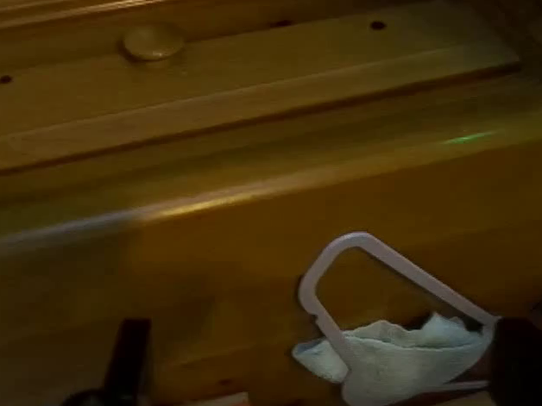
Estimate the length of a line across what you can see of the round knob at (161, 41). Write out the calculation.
Real size: about 4.1 cm
Endpoints: (122, 45), (184, 39)
Apparent size = sqrt((184 - 122)^2 + (45 - 39)^2) = 62 px
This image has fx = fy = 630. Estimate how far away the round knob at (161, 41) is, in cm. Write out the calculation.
Depth = focal length * real size / apparent size = 630 * 4.1 / 62 = 41.7 cm
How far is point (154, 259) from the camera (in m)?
0.354
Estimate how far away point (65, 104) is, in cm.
38.2
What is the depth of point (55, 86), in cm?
39.3
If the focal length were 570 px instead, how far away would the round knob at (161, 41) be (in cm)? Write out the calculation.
Depth = focal length * real size / apparent size = 570 * 4.1 / 62 = 37.7 cm
